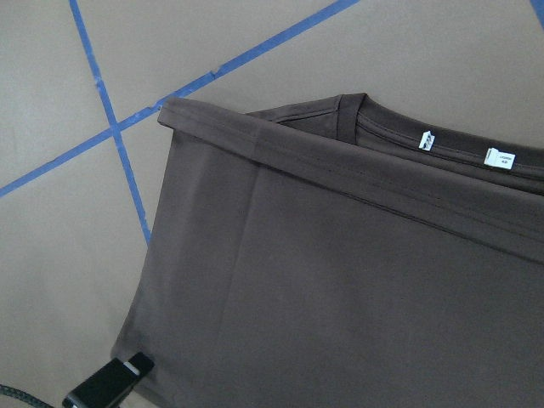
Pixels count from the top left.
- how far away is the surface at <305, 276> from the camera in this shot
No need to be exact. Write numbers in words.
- thirty-five centimetres
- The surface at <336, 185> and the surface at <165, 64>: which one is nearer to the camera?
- the surface at <336, 185>
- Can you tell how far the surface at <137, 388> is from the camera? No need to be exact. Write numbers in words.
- forty-one centimetres
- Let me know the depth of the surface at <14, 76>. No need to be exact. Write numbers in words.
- forty-seven centimetres
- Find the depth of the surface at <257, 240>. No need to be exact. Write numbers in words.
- thirty-seven centimetres
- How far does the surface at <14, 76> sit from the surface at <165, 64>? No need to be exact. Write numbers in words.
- twenty-one centimetres
